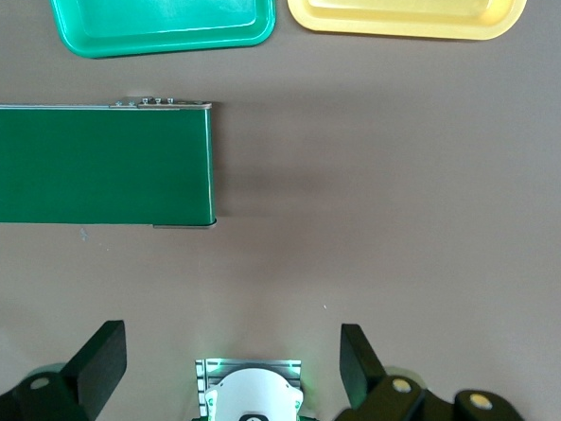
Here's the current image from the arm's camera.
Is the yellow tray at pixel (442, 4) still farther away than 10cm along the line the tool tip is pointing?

yes

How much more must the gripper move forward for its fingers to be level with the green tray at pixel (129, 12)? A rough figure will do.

Still 0.30m.

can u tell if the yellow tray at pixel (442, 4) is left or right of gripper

Right, as far as I can tell.

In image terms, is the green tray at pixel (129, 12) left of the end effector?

yes

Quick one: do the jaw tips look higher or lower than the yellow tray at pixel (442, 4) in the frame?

The jaw tips are lower in the frame.

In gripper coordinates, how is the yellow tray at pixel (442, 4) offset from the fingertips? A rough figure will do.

Move 0.23m right, 0.26m up and 0.29m forward.

